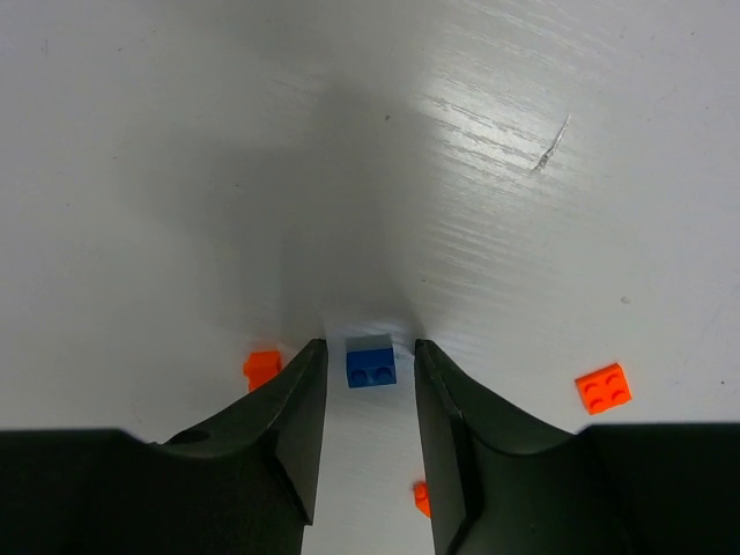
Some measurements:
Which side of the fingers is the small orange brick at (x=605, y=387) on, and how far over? right by 83 mm
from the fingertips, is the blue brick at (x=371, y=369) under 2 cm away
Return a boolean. true
